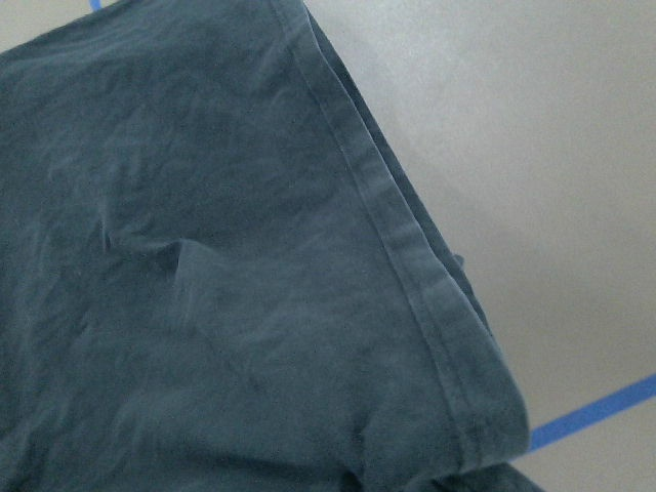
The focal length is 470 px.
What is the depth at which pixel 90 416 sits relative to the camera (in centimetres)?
30.8

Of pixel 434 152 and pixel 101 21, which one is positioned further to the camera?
pixel 101 21

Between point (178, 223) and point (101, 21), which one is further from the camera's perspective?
point (101, 21)

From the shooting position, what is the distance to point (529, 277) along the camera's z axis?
279 mm

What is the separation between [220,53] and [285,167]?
0.114m

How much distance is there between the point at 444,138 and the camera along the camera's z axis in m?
0.315

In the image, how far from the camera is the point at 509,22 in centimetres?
32.4

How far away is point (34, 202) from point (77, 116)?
0.077 meters

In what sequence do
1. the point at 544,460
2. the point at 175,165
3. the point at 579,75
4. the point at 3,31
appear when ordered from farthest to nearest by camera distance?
the point at 3,31 > the point at 175,165 > the point at 579,75 > the point at 544,460

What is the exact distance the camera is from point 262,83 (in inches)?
13.62

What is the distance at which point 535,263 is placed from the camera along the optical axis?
11.04 inches

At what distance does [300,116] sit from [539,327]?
20.6 centimetres

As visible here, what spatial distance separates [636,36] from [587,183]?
0.345 feet

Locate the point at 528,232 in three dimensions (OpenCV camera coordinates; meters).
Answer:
(0.120, -0.007, 0.286)

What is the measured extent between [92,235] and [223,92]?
14.1 cm

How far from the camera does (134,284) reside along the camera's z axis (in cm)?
32.3

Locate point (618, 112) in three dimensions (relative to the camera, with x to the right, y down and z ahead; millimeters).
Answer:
(178, -81, 291)

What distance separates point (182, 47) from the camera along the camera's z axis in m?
0.373

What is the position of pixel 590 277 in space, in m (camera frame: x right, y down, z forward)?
(0.150, 0.019, 0.271)

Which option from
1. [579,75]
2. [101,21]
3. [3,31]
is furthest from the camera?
[3,31]

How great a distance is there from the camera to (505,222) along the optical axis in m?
0.291

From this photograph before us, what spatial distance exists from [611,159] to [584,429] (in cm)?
15.7

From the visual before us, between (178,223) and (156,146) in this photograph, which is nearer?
(178,223)
